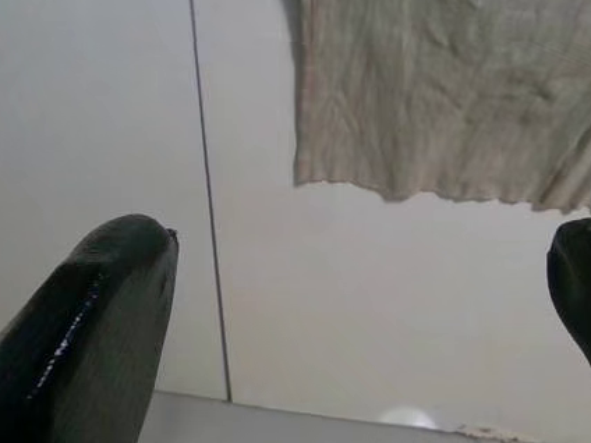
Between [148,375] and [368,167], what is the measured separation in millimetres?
350

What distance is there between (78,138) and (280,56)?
0.19 metres

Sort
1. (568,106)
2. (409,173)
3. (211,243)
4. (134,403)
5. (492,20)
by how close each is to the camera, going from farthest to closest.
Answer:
(211,243) > (409,173) > (568,106) > (492,20) > (134,403)

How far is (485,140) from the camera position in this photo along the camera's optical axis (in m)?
0.39

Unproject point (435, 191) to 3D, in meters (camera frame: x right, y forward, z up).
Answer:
(0.110, 0.438, 0.024)

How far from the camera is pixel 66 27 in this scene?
14.88 inches

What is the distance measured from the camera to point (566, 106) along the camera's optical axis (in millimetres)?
349

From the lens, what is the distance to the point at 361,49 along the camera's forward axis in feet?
1.13

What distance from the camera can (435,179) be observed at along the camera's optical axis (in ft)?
1.40

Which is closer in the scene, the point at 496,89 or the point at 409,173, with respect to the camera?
the point at 496,89

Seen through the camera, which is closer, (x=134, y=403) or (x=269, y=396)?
(x=134, y=403)

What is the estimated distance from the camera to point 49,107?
0.43m

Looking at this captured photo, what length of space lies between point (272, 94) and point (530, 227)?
24.2cm

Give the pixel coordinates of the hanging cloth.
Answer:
(531, 32)

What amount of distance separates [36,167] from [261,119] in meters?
0.21

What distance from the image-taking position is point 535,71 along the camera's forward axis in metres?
0.33

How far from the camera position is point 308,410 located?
0.79m

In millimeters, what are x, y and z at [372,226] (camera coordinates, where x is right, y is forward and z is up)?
(66, 483, -3)
